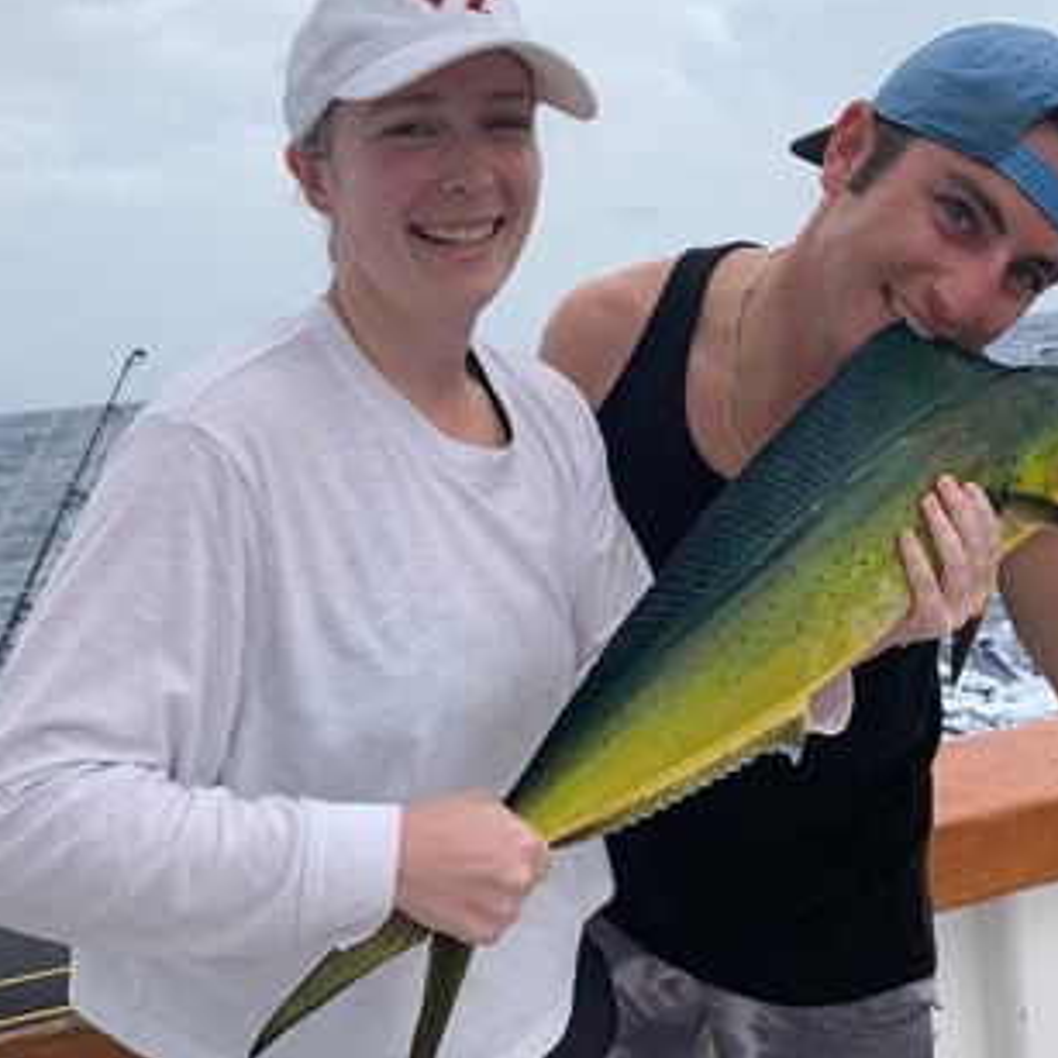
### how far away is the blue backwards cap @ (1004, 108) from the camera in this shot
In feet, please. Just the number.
4.8

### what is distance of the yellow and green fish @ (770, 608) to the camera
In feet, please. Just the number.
4.4

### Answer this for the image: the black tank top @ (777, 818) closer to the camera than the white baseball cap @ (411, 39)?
no

